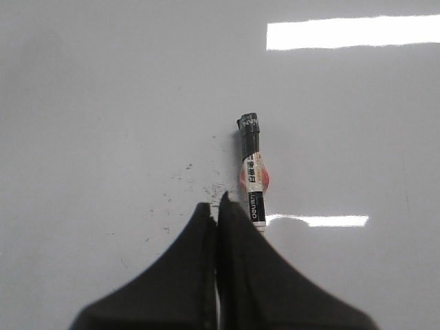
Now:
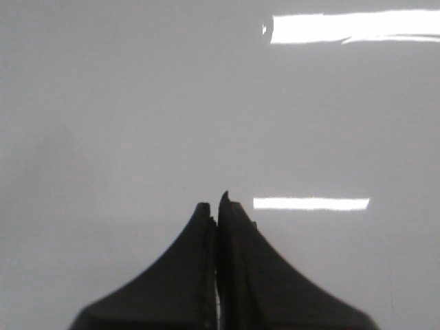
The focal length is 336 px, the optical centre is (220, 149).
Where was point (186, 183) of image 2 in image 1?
[180, 81]
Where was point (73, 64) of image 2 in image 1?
out of view
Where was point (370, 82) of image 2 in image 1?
out of view
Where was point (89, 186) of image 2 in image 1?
[74, 86]
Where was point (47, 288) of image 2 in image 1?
[25, 189]
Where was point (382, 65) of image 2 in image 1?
out of view
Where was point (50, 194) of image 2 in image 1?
[32, 94]
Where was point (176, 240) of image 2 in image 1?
on the gripper
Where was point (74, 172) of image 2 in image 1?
[59, 72]
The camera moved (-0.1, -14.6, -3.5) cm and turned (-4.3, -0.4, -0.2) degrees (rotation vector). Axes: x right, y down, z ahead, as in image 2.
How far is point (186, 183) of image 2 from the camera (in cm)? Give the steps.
Match in image 1: (180, 81)
Lens distortion: small
Without the rotation = (180, 81) rotated by (4.3, 0.4, 0.2) degrees = (182, 54)
Shift in y = 54 - 183 = -129 px
Pixels from centre = 54 - 149 = -95 px
Depth = (focal length * move down - pixels from centre * move ahead) / shift = (336 * (-14.6) - (-95) * (-3.5)) / (-129) = (-4905.6 - 332.5) / (-129) = -5238.1 / (-129) = 40.6 cm
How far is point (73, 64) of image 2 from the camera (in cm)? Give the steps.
Match in image 1: out of view, so can't triangulate
Estimated depth: about 44.4 cm
